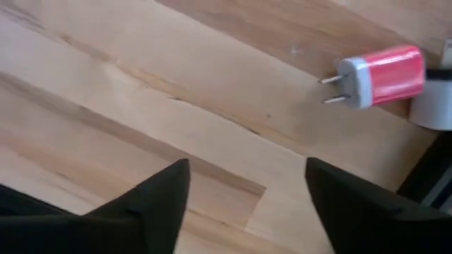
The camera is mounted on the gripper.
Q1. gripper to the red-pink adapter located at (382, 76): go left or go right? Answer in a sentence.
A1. To bring the tool in line with the red-pink adapter located at (382, 76), nudge it right.

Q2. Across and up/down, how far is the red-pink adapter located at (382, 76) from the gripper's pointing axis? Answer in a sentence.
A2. To line the gripper up with the red-pink adapter located at (382, 76) in its own frame, it should move 7.2 cm to the right and 3.8 cm up.

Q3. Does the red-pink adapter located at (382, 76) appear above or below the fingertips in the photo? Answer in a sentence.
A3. The red-pink adapter located at (382, 76) appears above the fingertips in the photo.

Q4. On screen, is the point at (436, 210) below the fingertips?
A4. Yes.

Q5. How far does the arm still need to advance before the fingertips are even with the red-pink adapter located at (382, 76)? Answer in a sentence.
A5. The remaining forward travel before the fingers are even with the red-pink adapter located at (382, 76) is 2.9 cm.

